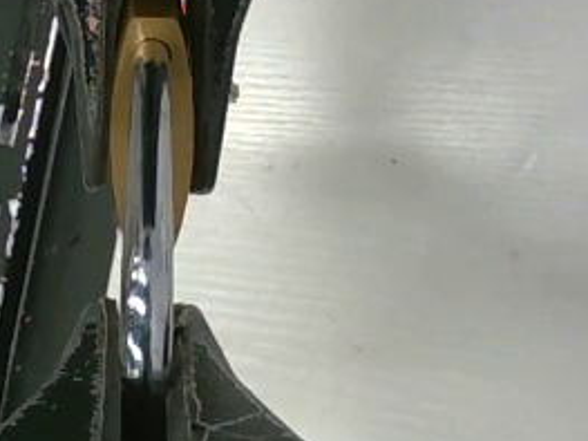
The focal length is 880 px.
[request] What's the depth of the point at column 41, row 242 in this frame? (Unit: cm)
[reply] Looks like 37 centimeters.
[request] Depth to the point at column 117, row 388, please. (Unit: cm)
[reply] Looks like 10 centimeters.
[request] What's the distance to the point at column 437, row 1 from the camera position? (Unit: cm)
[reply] I'd estimate 34 centimeters.
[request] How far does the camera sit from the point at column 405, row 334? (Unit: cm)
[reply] 32 centimeters, roughly.
